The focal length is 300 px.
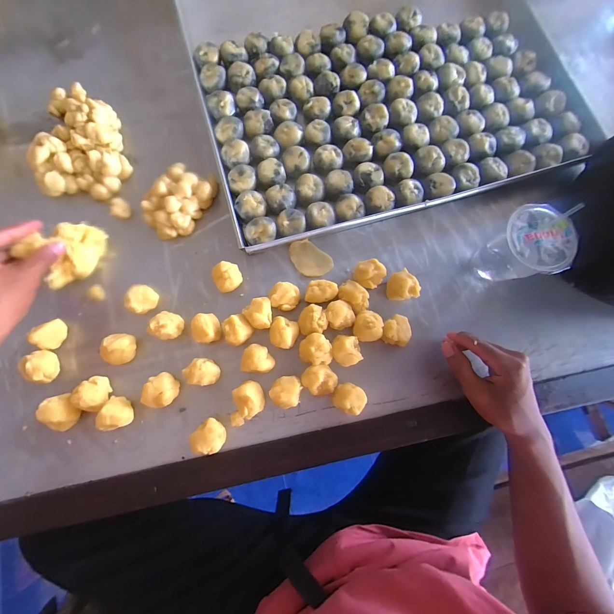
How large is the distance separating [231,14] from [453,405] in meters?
0.719

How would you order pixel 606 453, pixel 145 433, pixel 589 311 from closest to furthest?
pixel 145 433
pixel 589 311
pixel 606 453

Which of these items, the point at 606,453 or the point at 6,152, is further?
the point at 606,453

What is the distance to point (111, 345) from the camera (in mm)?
328

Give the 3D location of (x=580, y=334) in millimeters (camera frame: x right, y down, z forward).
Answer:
(339, 34, 367)

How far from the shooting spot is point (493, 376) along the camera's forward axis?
293 millimetres

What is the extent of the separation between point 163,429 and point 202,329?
0.398ft

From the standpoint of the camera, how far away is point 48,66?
0.448 meters

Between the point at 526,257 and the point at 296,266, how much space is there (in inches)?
9.83

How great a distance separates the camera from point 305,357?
0.339 metres

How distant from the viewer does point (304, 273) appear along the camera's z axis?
377 millimetres

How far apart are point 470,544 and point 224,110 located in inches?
27.58

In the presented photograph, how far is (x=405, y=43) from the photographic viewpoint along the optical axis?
1.400 feet

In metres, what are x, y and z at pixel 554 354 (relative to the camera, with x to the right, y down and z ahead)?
(0.304, 0.058, 0.363)

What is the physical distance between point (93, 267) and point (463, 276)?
47.6cm

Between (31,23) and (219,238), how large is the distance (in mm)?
469

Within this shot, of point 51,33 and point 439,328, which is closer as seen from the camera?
point 439,328

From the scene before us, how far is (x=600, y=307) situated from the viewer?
0.380 m

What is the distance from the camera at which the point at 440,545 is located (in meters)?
0.397

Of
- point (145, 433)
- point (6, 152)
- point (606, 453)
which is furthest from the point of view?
point (606, 453)

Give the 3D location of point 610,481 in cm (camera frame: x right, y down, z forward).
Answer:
(49.0, 28.1, 47.7)

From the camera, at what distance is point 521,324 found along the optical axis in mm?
376

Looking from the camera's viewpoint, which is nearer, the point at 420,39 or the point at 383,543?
the point at 383,543
